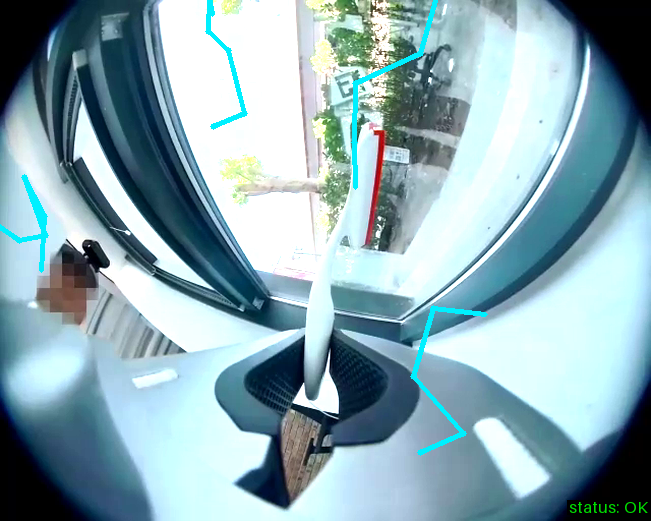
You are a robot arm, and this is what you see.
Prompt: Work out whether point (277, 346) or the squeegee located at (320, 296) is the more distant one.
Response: the squeegee located at (320, 296)

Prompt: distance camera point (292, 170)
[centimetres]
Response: ~22.2 cm

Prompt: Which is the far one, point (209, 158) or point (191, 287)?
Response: point (191, 287)

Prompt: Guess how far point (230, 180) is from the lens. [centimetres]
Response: ~24.8 cm

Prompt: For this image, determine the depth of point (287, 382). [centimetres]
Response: ~7.6 cm

